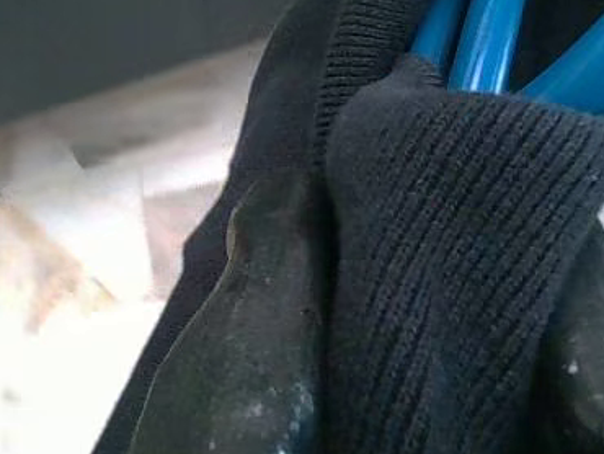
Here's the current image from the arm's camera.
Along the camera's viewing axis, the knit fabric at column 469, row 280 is 5.8 cm out.
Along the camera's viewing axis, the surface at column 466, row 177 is 5.9 cm out.
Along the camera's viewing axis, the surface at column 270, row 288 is 6.4 cm out.
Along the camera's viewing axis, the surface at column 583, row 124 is 5.8 cm out.
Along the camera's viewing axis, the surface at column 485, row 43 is 8.5 cm out.
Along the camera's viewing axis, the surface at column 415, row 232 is 6.0 cm out.
